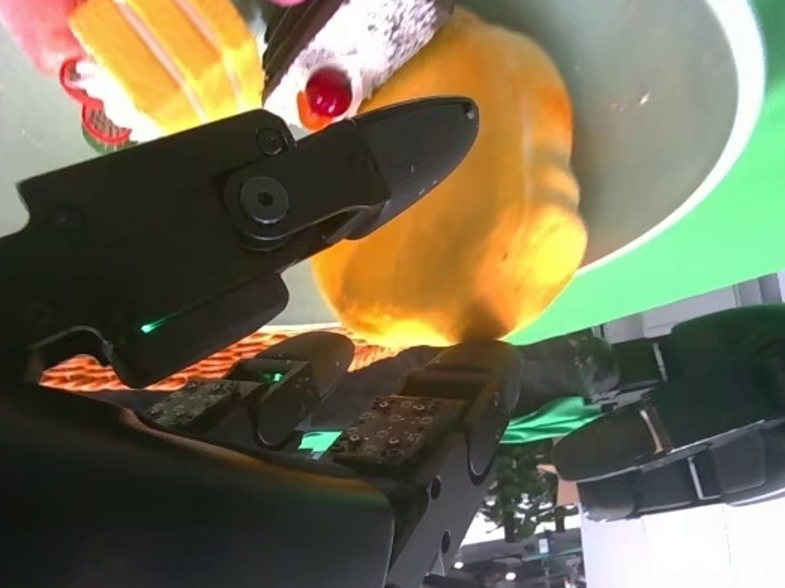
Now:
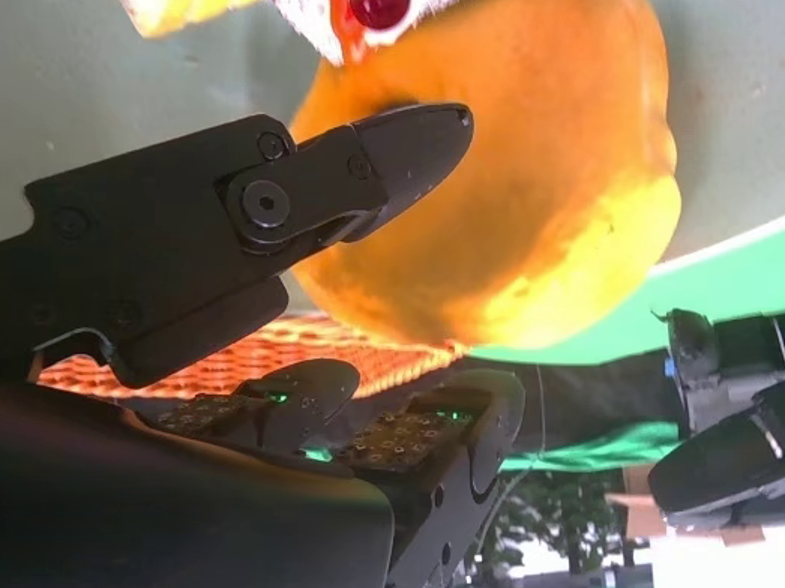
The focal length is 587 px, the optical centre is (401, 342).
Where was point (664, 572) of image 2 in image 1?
[591, 535]
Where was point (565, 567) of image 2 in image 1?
[501, 536]
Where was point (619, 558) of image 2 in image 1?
[551, 525]
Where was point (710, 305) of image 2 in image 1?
[623, 294]
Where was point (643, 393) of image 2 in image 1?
[569, 371]
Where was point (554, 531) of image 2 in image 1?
[490, 502]
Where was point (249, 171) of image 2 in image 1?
on the gripper
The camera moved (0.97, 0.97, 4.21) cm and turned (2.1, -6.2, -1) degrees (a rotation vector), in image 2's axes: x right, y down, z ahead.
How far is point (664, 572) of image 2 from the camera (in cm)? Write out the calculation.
Match in image 1: (591, 535)
Lens distortion: small
Corrected for the turn = (591, 535) rotated by (-2.1, 6.2, 1) degrees = (663, 572)
Parallax in x = 663 - 664 = -1 px, too small to triangulate
Estimated depth ≈ 254.6 cm
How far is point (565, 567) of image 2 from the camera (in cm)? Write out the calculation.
Match in image 1: (501, 536)
Lens distortion: small
Corrected for the turn = (501, 536) rotated by (-2.1, 6.2, 1) degrees = (566, 568)
Parallax in x = 566 - 565 = 1 px, too small to triangulate
Estimated depth ≈ 445.3 cm
